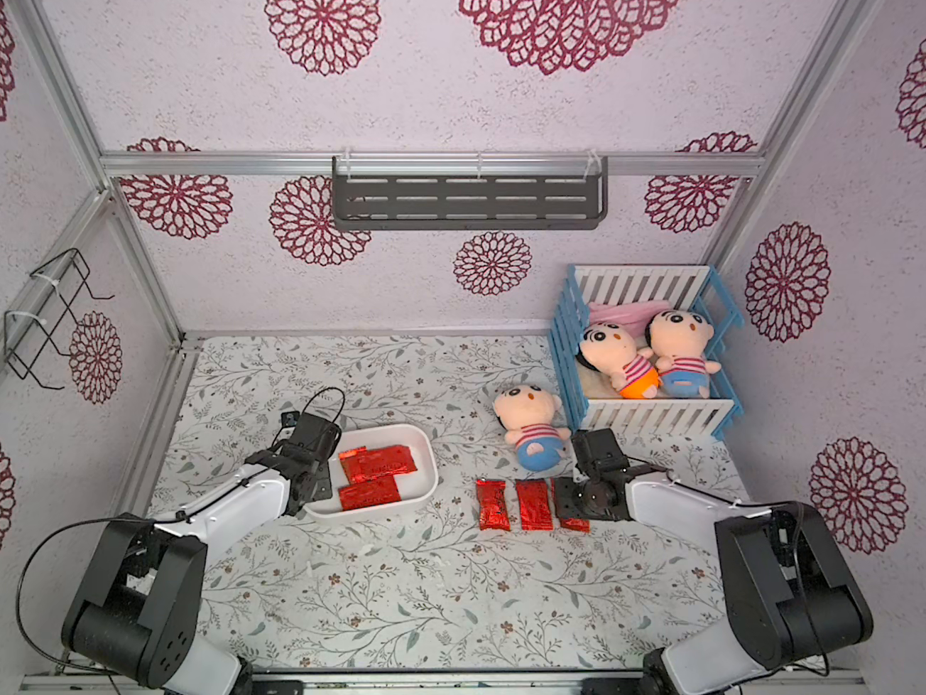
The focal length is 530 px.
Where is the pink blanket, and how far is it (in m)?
(634, 318), 1.117 m
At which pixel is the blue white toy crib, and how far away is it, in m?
(691, 286), 1.104 m
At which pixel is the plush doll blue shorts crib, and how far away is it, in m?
(679, 339), 1.020 m
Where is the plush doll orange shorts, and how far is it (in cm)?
(611, 350), 103.0 cm
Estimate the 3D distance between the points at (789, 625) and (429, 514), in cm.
57.3
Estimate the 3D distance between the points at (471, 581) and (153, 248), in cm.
90.5
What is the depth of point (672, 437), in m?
1.06
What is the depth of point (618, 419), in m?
1.03
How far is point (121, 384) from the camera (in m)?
1.06
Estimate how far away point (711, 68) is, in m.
0.86
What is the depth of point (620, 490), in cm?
68.7
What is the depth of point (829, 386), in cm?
84.8
